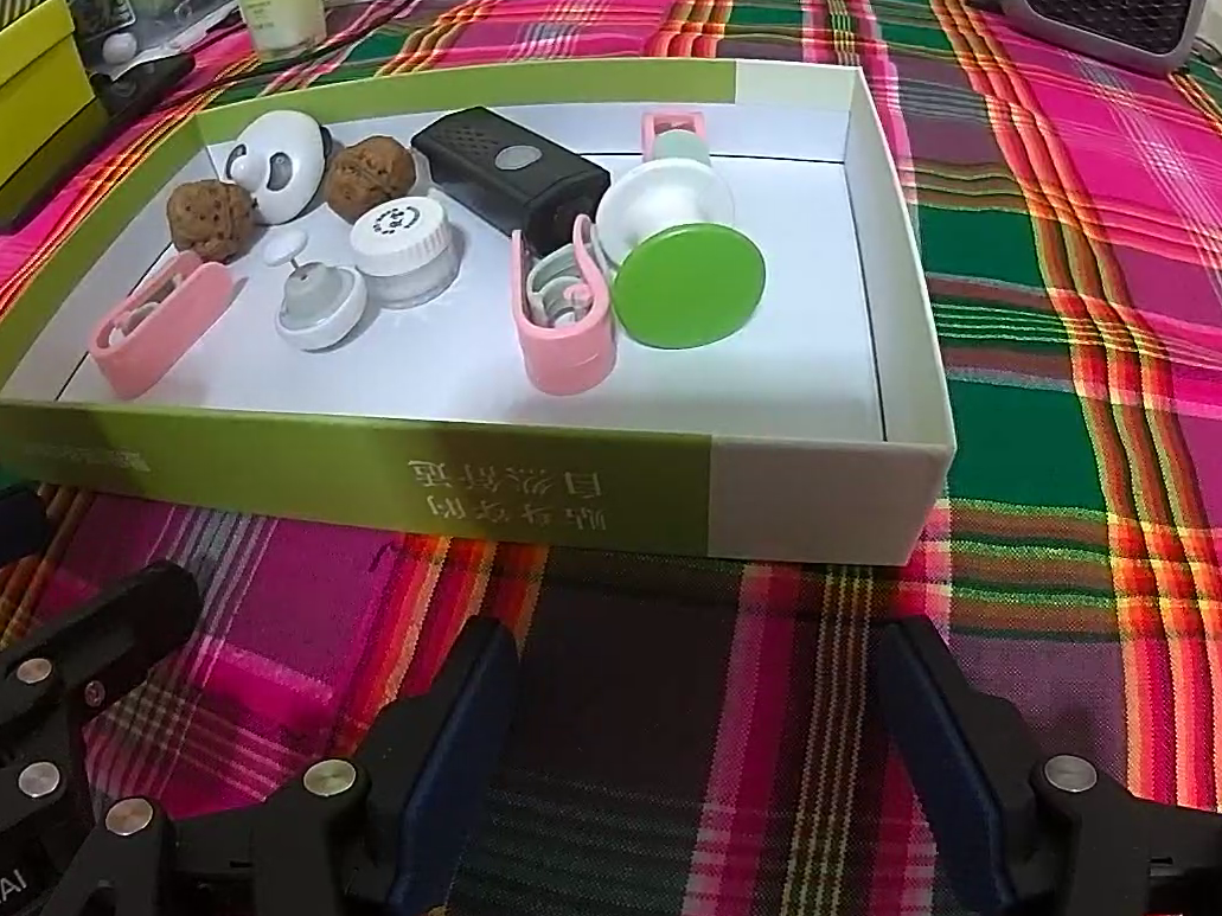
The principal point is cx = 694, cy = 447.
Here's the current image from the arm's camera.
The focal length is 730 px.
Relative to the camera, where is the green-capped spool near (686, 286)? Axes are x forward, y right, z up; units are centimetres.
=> (15.5, -0.1, 3.5)
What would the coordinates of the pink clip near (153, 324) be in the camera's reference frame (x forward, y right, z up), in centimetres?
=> (15.7, -14.6, 3.4)
